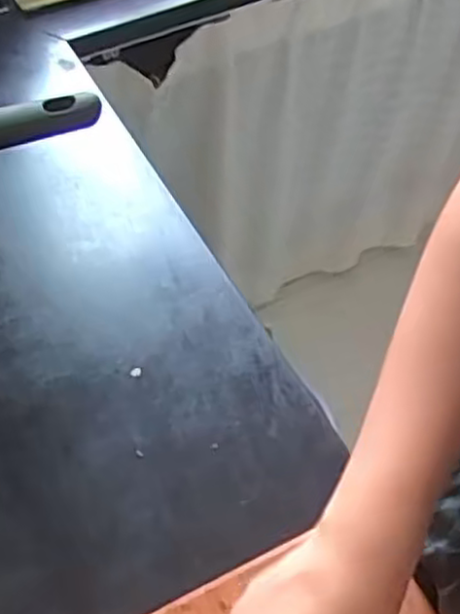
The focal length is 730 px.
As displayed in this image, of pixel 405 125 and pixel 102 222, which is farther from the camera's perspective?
pixel 405 125

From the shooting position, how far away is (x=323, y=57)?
1.105 metres

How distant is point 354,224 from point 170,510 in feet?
3.483

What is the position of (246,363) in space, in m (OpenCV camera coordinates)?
(0.013, 0.046, 0.600)

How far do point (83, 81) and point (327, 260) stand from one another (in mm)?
834

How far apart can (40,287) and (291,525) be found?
11.47 inches

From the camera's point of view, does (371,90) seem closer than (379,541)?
No

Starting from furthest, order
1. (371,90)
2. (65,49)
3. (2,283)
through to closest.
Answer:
1. (371,90)
2. (65,49)
3. (2,283)

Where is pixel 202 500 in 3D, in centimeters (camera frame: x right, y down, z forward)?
(-2.0, 14.0, 53.0)

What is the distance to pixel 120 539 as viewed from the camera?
0.507m

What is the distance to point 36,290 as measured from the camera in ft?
2.059

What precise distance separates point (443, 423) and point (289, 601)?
11.6 centimetres

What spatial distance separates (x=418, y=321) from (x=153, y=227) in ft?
1.157

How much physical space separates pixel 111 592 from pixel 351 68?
911 mm

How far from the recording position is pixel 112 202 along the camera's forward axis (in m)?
0.699

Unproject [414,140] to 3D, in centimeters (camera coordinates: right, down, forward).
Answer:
(34.2, -31.0, 138.0)

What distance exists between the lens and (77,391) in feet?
1.900

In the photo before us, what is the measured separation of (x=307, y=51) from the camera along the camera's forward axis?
3.543 ft

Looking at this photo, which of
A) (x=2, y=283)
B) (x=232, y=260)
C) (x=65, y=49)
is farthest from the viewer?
(x=232, y=260)

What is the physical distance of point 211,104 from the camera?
3.566ft

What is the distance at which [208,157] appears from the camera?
1187mm

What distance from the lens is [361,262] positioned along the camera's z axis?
1563 mm

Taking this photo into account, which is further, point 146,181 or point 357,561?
point 146,181
